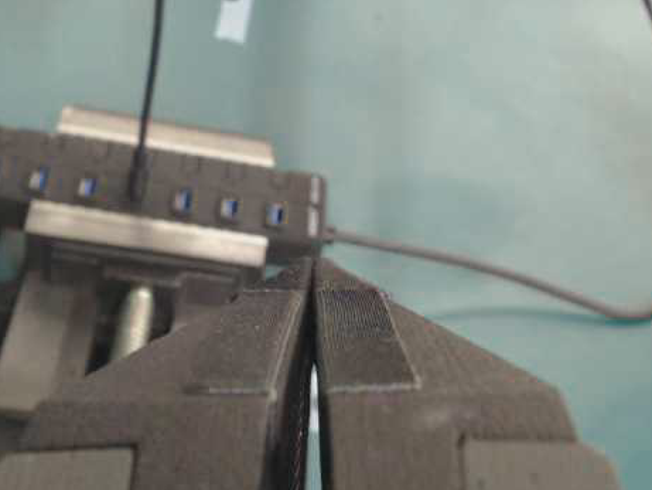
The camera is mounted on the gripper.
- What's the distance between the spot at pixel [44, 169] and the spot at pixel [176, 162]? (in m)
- 0.057 m
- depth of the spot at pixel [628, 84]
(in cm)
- 64.6 cm
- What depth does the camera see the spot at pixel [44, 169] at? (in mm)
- 390 mm
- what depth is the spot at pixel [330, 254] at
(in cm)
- 47.4 cm
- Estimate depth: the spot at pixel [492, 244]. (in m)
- 0.504 m
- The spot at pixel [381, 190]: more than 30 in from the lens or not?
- No
